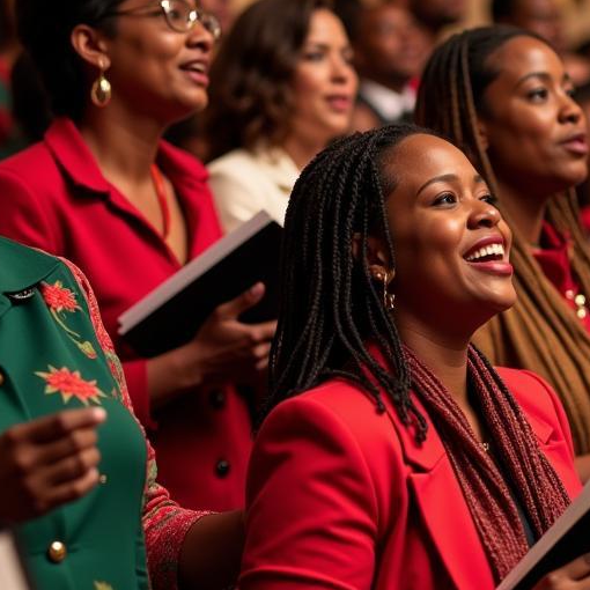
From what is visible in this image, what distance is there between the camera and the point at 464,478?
73.6 inches

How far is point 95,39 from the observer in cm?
279

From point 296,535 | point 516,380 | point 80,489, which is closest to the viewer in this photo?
point 80,489

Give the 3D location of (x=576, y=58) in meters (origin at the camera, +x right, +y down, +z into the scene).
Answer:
(1.07, -0.90, 6.04)

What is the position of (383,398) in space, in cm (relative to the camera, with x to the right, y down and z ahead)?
(10, 12, 185)

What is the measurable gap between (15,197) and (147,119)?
1.02ft

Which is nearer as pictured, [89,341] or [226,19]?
[89,341]

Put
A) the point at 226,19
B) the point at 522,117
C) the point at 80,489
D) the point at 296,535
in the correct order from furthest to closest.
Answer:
the point at 226,19 → the point at 522,117 → the point at 296,535 → the point at 80,489

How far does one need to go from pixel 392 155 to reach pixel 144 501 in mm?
521

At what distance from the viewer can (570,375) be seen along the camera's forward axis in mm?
2595

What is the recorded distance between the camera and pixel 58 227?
105 inches

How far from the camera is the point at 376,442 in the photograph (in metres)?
1.78

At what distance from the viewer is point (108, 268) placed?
266 cm

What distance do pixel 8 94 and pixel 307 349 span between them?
2.61m

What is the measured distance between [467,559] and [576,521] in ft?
0.69

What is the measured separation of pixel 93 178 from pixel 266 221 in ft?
1.64

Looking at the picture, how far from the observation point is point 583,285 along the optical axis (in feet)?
9.38

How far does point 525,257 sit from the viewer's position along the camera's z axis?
2.72 metres

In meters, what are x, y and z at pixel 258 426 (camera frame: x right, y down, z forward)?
(-0.04, 0.16, 1.94)

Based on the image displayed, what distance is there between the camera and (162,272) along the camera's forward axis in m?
2.71

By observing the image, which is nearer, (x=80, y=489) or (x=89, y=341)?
(x=80, y=489)

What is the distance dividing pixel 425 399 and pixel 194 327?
729 mm
